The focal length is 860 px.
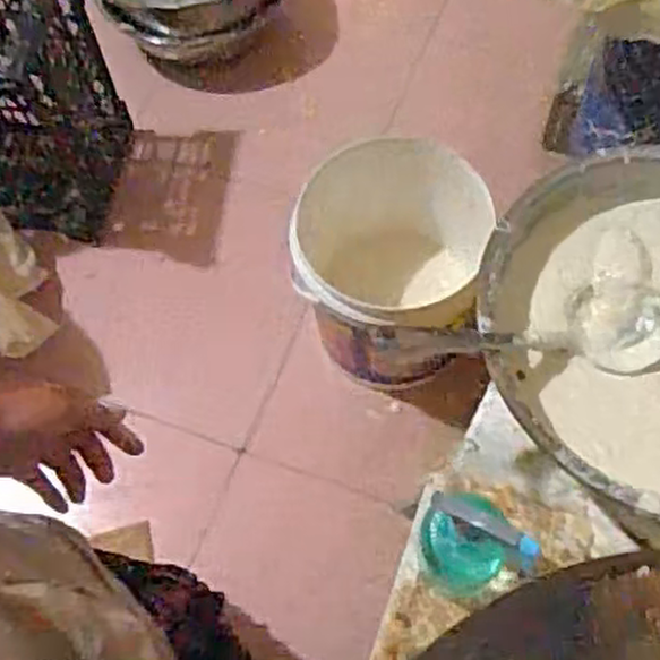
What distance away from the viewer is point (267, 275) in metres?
1.640

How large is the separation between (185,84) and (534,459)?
1.267 meters

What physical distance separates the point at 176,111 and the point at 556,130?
32.06 inches

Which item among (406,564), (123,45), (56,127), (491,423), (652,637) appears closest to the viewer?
(652,637)

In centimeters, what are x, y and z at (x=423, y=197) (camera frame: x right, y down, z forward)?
(15.6, -22.0, 140.7)

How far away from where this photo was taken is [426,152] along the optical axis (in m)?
1.377

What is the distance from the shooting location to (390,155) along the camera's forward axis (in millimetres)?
1398

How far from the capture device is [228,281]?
1.643m

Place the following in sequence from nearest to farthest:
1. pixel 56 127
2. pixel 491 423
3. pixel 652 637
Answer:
1. pixel 652 637
2. pixel 491 423
3. pixel 56 127

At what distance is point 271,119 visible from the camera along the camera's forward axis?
186.4cm

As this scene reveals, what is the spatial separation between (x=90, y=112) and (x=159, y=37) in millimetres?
273

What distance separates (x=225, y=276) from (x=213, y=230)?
0.096 metres

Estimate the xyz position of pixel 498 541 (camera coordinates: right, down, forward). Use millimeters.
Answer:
(129, 159, 662)

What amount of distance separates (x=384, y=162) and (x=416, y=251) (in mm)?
159

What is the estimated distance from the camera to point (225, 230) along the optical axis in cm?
166.4

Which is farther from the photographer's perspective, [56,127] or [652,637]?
[56,127]

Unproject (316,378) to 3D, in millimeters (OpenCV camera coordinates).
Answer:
(-23, 85, 1576)

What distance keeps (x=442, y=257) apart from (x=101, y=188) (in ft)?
2.108

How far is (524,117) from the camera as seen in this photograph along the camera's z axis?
5.939 ft

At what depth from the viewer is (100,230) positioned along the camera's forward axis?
5.334 ft

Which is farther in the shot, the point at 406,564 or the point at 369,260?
the point at 369,260

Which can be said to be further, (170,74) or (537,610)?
(170,74)

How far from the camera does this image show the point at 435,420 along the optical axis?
1495mm
